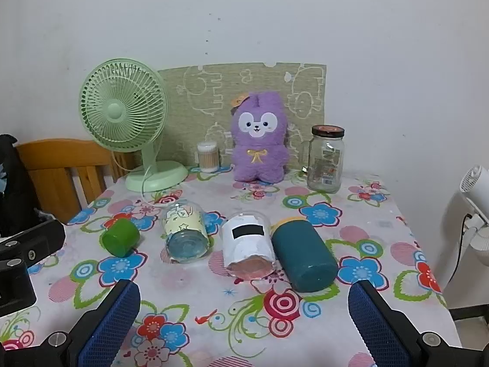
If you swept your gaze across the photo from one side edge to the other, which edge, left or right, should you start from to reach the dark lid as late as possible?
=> Left
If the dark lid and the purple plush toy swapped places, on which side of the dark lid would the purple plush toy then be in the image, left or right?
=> Right
